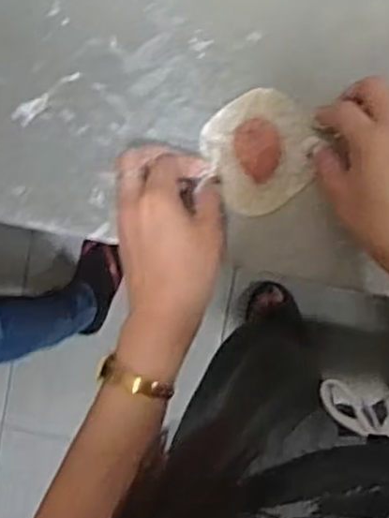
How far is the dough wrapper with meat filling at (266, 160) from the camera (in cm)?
50.7
